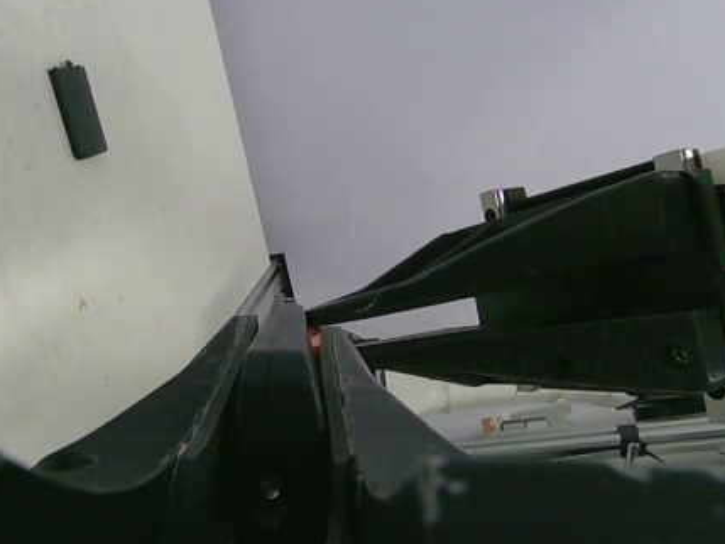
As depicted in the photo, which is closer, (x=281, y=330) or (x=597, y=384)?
(x=281, y=330)

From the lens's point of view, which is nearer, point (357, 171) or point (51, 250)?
point (51, 250)

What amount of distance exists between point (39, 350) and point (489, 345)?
24.2cm

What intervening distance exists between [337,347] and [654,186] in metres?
0.113

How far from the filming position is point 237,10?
74.6 cm

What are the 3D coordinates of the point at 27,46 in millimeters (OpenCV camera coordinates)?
(-191, -129, 361)

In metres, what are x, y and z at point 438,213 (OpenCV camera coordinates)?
(0.089, -0.069, 0.797)

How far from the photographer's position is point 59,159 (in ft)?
1.241

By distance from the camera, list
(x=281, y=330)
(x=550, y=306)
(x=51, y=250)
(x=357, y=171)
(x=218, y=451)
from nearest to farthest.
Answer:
1. (x=218, y=451)
2. (x=281, y=330)
3. (x=550, y=306)
4. (x=51, y=250)
5. (x=357, y=171)

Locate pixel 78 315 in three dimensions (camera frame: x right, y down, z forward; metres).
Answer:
(-0.166, 0.025, 0.376)

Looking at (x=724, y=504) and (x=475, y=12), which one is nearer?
(x=724, y=504)

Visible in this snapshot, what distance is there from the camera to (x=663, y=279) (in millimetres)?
199

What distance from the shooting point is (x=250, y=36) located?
0.753 m

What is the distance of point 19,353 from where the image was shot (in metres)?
0.318

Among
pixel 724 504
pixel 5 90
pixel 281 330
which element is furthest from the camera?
pixel 5 90

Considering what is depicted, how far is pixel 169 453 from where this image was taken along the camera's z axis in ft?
0.235

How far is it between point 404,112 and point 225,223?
252 millimetres

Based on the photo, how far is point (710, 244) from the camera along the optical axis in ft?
0.623

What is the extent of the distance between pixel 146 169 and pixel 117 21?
0.372 ft

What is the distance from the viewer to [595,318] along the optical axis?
0.213m

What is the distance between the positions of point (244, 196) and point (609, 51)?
42.6 centimetres

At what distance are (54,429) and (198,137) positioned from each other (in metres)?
0.350

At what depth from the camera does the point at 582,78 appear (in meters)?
0.737
